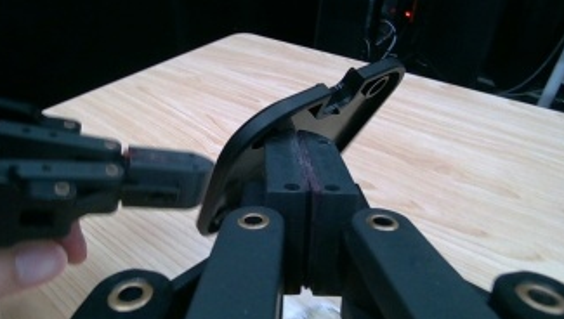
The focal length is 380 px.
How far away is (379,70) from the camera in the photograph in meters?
0.15

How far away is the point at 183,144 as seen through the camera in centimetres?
35.3

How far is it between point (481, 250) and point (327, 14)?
1.27 meters

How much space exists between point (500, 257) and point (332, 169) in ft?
0.72

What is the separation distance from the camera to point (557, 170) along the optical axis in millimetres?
332

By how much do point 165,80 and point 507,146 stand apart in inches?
15.00

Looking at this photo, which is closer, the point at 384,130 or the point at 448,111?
the point at 384,130

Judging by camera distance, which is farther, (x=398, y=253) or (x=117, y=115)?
(x=117, y=115)

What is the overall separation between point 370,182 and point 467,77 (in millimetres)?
1370

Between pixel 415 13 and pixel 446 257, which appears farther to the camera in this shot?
pixel 415 13

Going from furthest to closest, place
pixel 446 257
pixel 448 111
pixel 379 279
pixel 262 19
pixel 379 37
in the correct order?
pixel 379 37 → pixel 262 19 → pixel 448 111 → pixel 446 257 → pixel 379 279

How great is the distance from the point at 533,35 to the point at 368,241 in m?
1.89

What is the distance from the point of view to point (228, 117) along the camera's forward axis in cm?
39.6

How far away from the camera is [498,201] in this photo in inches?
11.74

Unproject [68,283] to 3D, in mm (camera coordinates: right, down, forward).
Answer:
(-132, 77, 228)

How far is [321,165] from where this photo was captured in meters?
0.09

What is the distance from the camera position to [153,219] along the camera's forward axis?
0.27 m

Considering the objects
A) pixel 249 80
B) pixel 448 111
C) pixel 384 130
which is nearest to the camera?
pixel 384 130

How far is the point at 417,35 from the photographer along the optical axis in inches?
70.53

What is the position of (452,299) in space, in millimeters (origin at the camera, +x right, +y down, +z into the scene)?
(24, 20, 55)

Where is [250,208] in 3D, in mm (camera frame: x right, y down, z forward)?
(-6, 10, 77)

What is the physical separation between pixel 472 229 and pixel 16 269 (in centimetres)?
27.1

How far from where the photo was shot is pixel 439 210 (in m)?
0.29
